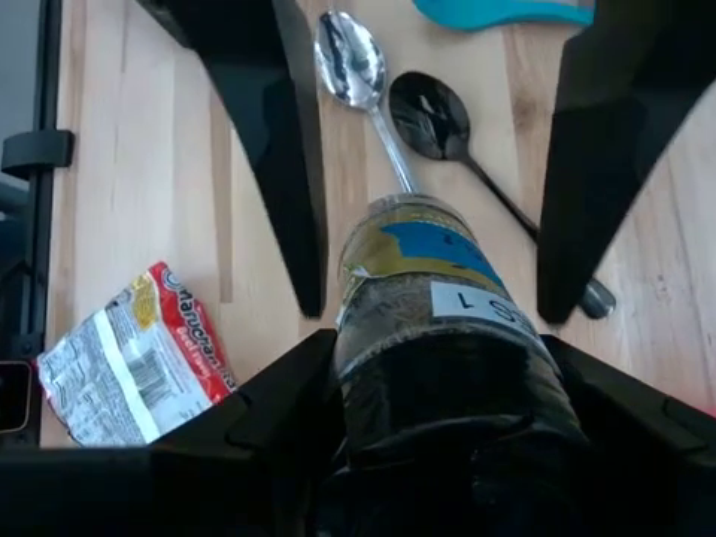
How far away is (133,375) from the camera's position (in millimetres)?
275

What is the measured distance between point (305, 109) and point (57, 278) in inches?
12.43

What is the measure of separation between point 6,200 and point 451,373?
90.5 centimetres

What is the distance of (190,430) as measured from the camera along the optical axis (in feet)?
0.215

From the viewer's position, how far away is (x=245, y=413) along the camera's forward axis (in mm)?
70

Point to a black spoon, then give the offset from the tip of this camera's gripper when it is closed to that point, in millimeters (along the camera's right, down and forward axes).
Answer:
(434, 121), offset (25, -100, 157)

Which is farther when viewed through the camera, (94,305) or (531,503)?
(94,305)

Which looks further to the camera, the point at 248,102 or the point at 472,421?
the point at 248,102

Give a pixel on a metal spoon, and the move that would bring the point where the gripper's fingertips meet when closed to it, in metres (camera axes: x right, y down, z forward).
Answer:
[354, 67], offset (-0.020, -0.136, 0.176)

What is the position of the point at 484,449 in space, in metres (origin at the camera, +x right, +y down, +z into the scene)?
(0.016, 0.023, 0.061)

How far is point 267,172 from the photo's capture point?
0.100 meters

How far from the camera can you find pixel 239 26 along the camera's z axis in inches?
3.40

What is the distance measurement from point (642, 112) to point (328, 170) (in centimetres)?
22.3

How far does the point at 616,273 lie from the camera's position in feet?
0.792

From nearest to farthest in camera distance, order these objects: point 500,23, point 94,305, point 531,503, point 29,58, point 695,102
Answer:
point 531,503 < point 695,102 < point 500,23 < point 94,305 < point 29,58

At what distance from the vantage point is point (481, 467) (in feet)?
0.200

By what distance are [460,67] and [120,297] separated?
0.244m

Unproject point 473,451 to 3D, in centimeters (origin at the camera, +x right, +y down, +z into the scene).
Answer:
(1.5, 2.3, 6.1)

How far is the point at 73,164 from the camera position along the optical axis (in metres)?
0.359
